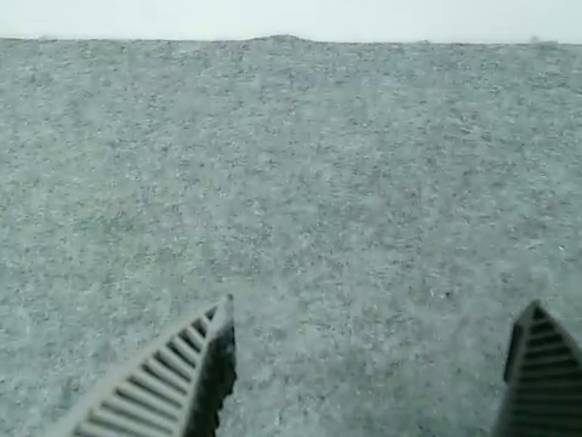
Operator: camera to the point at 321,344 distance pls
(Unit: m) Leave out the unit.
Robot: 0.236
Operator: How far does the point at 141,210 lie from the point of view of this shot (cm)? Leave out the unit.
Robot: 28.5
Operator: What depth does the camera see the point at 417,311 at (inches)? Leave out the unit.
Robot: 9.6
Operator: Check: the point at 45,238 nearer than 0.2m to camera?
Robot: no
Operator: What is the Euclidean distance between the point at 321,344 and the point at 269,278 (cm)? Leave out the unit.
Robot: 4.1
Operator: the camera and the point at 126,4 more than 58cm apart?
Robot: no
